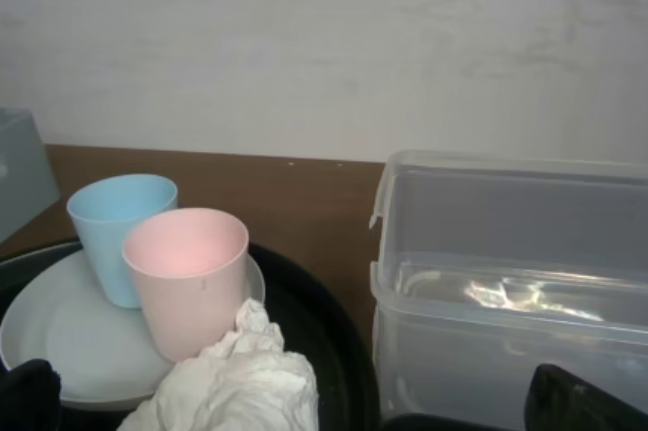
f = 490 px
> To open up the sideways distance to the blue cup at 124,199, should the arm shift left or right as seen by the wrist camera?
right
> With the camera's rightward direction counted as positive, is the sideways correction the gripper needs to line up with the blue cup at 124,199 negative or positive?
negative
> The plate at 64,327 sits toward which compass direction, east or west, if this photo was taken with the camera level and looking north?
west
